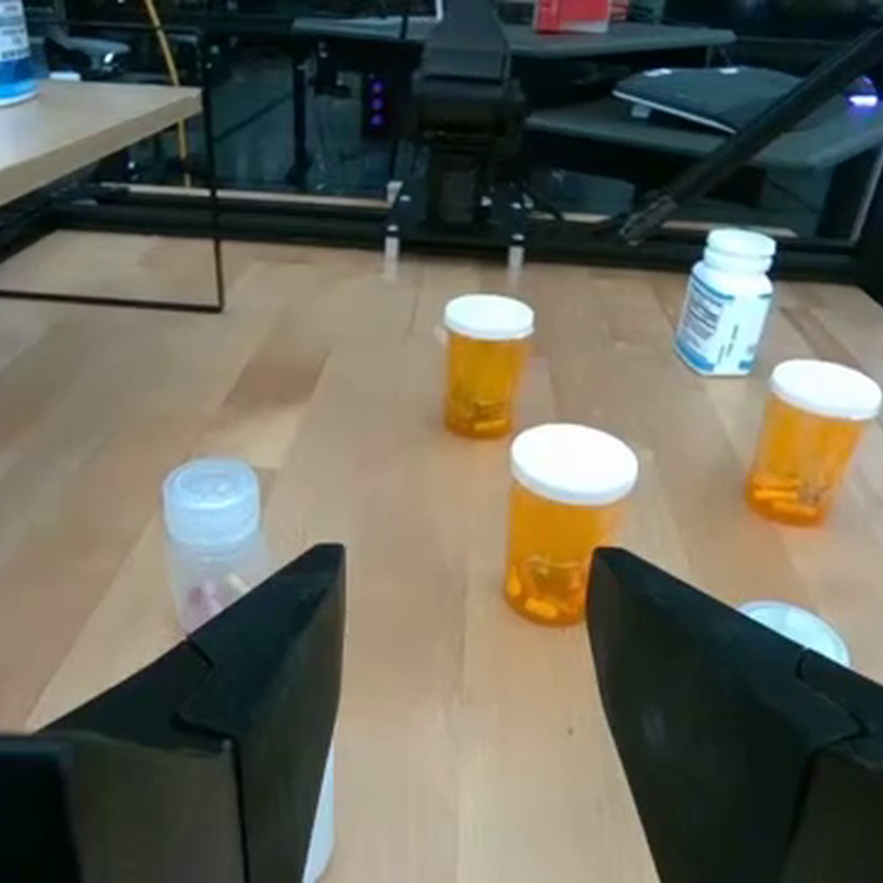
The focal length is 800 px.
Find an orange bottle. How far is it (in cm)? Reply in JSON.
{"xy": [825, 396], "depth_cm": 34.4}
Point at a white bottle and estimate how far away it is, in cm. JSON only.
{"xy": [727, 290], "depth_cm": 48.5}
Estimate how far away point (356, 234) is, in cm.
71.3
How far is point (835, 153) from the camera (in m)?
0.852
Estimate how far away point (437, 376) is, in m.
0.496
